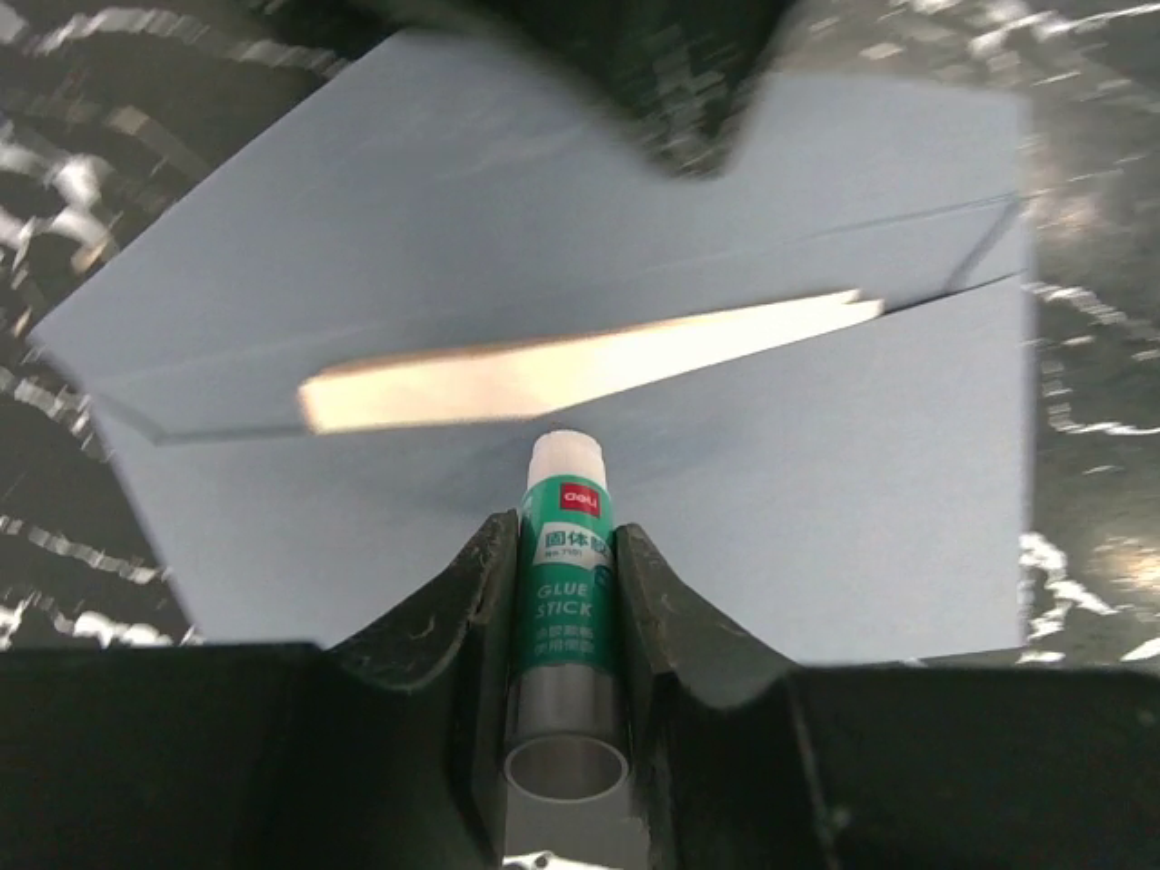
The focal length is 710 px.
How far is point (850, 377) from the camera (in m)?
0.15
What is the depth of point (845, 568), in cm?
17.3
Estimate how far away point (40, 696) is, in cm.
3.3
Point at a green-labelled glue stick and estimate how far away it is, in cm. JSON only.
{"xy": [566, 751], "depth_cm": 10.2}
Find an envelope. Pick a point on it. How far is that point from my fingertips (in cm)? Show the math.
Where the fingertips would meet: pixel (573, 533), depth ~ 14.9 cm
Envelope: pixel (831, 481), depth ~ 16.5 cm
Ahead = object depth - fingertip depth = 16.5 - 14.9 = 1.6 cm
Right of the fingertips ~ 6.0 cm
Down from the fingertips ~ -1.0 cm
Straight-line distance = sqrt(ahead**2 + right**2 + down**2) = sqrt(1.6**2 + 6.0**2 + (-1.0)**2) = 6.3 cm
